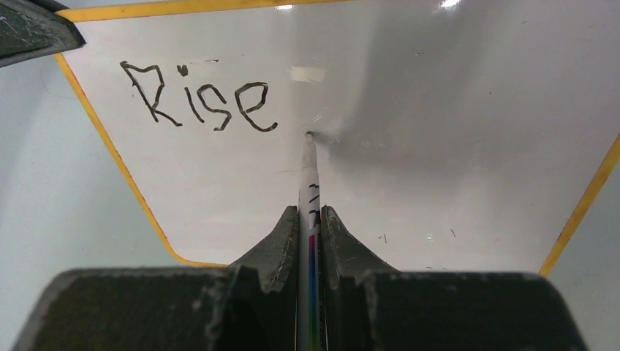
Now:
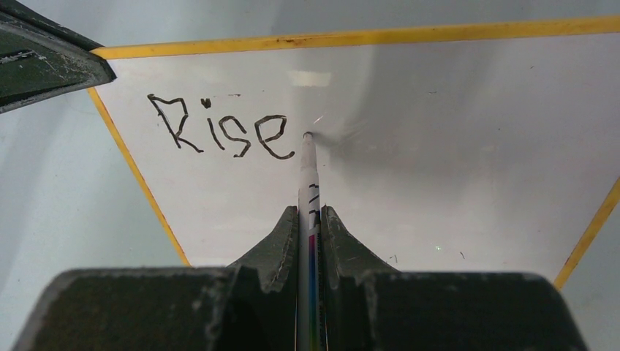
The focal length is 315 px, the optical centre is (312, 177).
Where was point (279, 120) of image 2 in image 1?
[260, 88]
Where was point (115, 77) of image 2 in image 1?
[84, 42]
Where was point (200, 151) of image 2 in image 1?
[179, 124]
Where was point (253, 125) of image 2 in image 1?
[233, 94]
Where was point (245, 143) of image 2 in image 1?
[225, 115]
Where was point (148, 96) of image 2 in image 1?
[121, 63]
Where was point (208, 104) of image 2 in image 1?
[184, 72]
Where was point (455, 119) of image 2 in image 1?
[444, 83]
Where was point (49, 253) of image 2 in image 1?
[26, 243]
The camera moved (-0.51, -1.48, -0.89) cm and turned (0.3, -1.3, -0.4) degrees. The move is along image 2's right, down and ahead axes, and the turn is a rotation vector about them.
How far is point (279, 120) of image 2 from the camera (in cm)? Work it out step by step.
Match in image 1: (260, 88)
Lens distortion: small
Corrected for the turn = (260, 88) rotated by (-0.3, 1.3, 0.4) degrees = (268, 90)
Shift in y = 90 - 120 = -30 px
Pixels from centre = 90 - 177 = -87 px
Depth = (focal length * move down - pixels from centre * move ahead) / shift = (315 * (-1.48) - (-87) * (-0.89)) / (-30) = (-466.2 - 77.43) / (-30) = -543.63 / (-30) = 18.1 cm
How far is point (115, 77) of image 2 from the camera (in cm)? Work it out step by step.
Match in image 1: (84, 42)
Lens distortion: small
Corrected for the turn = (84, 42) rotated by (-0.3, 1.3, 0.4) degrees = (96, 45)
Shift in y = 45 - 77 = -32 px
Pixels from centre = 45 - 177 = -132 px
Depth = (focal length * move down - pixels from centre * move ahead) / shift = (315 * (-1.48) - (-132) * (-0.89)) / (-32) = (-466.2 - 117.48) / (-32) = -583.68 / (-32) = 18.2 cm
